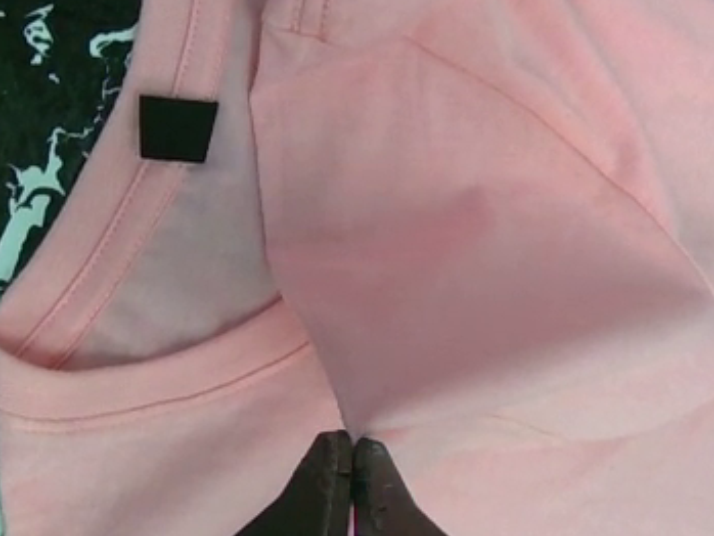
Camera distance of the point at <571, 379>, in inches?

10.6 in

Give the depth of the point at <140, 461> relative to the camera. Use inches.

8.8 in

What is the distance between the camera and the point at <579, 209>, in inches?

10.4 in

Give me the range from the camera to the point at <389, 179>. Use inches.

9.3 in

